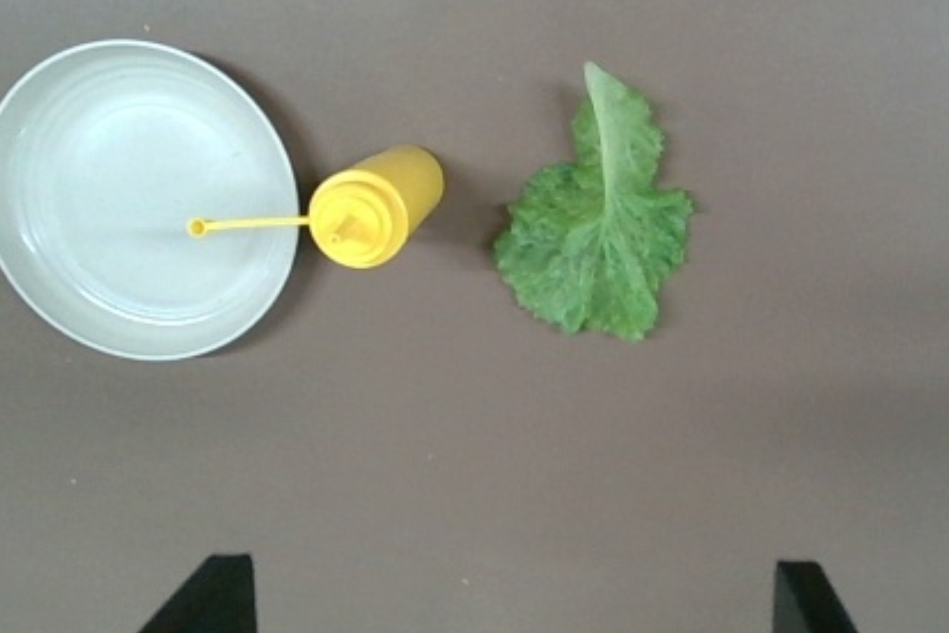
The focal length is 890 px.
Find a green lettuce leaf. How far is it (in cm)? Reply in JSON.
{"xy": [587, 253], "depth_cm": 55.0}
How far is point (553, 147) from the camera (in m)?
0.554
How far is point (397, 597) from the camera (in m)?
0.621
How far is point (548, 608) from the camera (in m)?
0.621
